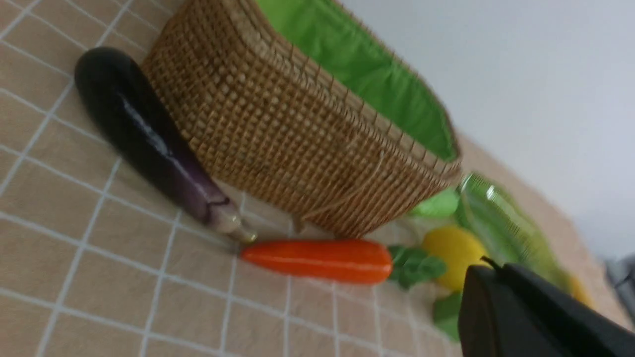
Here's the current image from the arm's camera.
what depth is point <585, 54> at
Round it.
75 centimetres or so.
How far is point <363, 295> from point <386, 221>? Round it.
8 centimetres or so.
Which one is deeper in the image, point <441, 236> or point <354, 133>?
That's point <441, 236>.
From this vantage point, how far off is point <363, 295>? Round it.
Approximately 42 centimetres.
Guess how far point <209, 321> is from the lens. Round it.
29 centimetres, roughly.
Okay, point <286, 79> versus point <386, 221>: which one's closer to the camera?
Going with point <286, 79>.
Distance from point <354, 133> to point <441, 236>? Round it.
The distance is about 21 centimetres.
Any idea how far point <209, 321> is from point <286, 79>? Round it.
The distance is about 16 centimetres.
